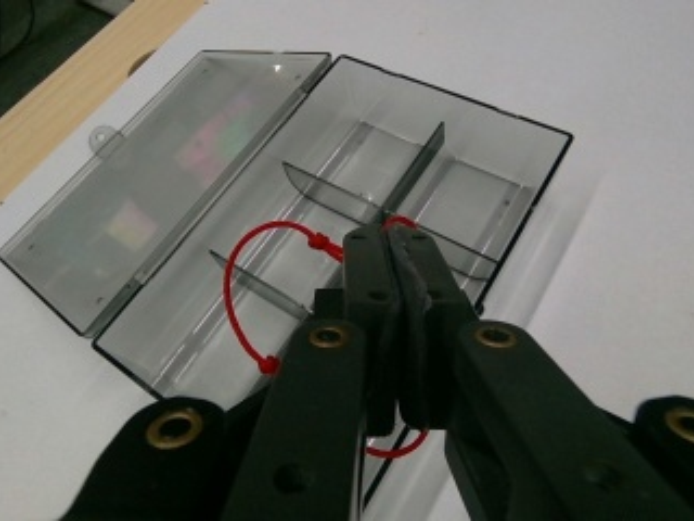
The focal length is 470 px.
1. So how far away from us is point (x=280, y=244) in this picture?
24 cm
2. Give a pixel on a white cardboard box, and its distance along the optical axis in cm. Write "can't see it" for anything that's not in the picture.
can't see it
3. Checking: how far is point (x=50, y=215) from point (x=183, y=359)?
13 cm
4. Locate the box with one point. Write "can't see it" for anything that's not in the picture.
(x=456, y=196)
